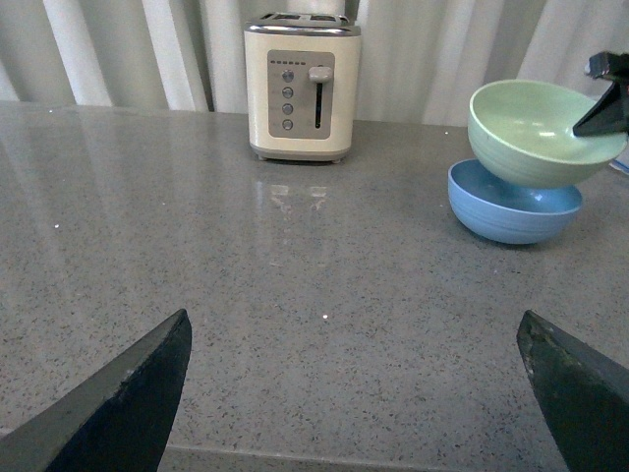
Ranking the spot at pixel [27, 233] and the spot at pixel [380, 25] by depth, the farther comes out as the spot at pixel [380, 25].
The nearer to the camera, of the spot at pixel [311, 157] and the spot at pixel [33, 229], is the spot at pixel [33, 229].
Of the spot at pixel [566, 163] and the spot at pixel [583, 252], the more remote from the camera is the spot at pixel [583, 252].
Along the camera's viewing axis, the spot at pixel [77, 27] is 73.5cm out.
